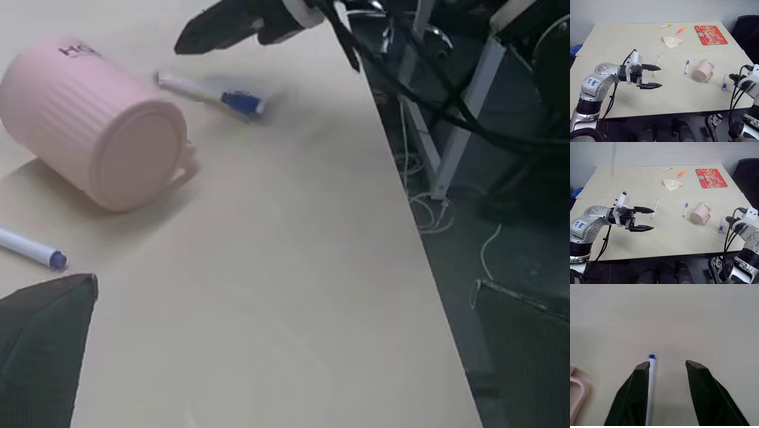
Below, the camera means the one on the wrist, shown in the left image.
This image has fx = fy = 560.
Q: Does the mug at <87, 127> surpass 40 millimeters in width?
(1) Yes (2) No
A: 1
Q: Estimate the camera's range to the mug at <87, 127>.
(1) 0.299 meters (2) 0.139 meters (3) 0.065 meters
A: 1
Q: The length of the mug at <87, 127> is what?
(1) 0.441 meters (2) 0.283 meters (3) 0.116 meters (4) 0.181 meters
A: 3
